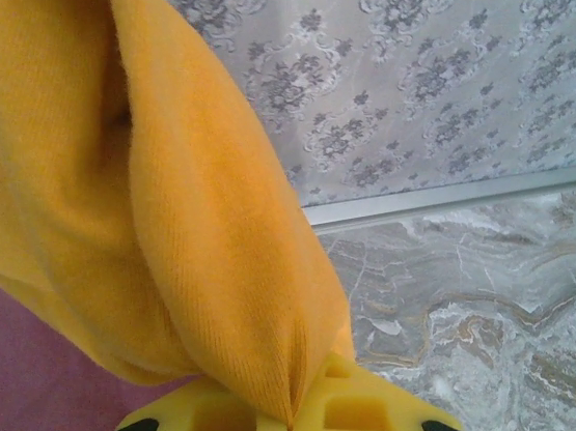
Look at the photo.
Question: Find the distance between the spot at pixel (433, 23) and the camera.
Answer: ~25.3 cm

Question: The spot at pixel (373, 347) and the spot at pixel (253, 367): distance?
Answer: ~31.9 cm

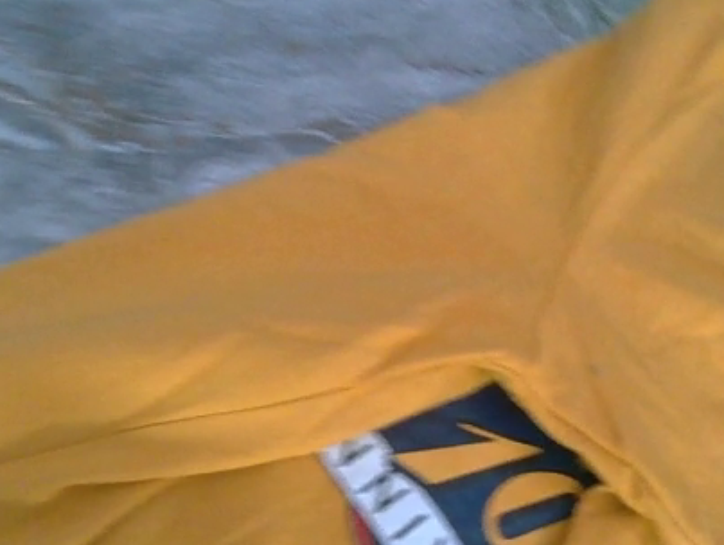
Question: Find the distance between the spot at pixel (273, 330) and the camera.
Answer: ~19.7 cm

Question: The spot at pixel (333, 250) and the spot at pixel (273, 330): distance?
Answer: ~3.5 cm

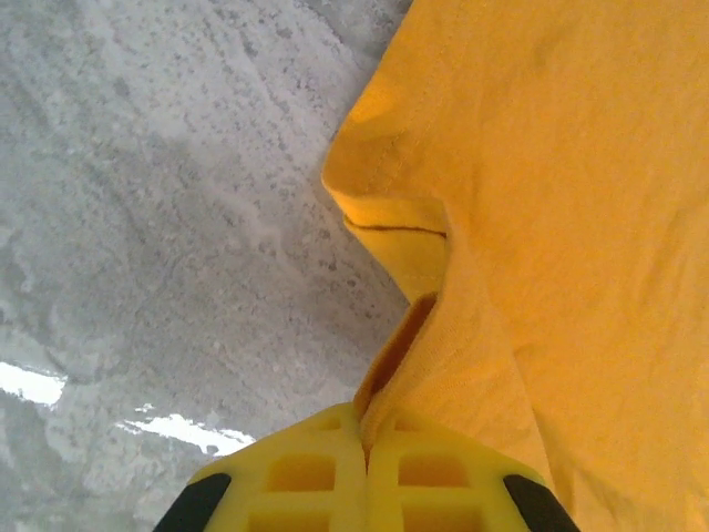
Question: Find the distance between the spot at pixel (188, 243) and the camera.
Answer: ~11.4 cm

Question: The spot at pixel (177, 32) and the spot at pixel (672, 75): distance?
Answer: ~17.6 cm

